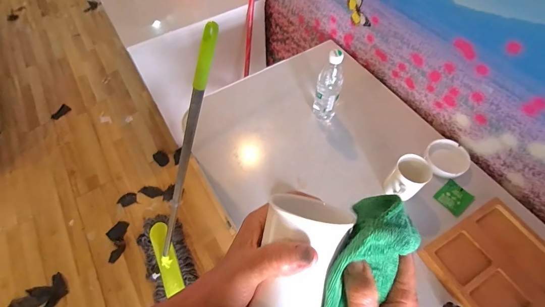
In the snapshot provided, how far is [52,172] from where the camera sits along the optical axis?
1.222 meters

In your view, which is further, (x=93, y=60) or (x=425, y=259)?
(x=93, y=60)

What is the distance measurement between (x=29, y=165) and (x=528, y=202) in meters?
1.697

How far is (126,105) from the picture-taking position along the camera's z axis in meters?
1.420

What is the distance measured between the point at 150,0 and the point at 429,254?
1.242m

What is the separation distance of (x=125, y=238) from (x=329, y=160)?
35.68 inches

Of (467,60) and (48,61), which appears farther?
(48,61)

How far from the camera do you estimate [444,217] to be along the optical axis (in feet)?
1.998

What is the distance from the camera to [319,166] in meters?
0.672

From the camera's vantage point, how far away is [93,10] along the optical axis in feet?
5.443

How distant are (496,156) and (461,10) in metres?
0.319

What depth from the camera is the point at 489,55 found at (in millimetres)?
551

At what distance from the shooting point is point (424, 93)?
2.332 feet

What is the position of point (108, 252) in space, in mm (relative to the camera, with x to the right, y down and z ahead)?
(-637, 384, 1113)

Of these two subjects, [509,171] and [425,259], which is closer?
[425,259]

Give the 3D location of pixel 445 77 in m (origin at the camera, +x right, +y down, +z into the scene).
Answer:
(0.387, -0.171, 0.641)

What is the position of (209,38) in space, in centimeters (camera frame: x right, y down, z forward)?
(-10.7, -19.3, 48.3)

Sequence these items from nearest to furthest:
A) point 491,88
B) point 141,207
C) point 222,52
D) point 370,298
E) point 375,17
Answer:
point 370,298
point 491,88
point 375,17
point 222,52
point 141,207

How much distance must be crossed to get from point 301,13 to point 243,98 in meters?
0.398

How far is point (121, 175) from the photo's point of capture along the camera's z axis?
4.122 ft

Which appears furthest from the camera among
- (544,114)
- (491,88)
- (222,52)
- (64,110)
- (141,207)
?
(64,110)

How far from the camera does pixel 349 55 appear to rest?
0.842 meters

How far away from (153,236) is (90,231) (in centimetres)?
25.0
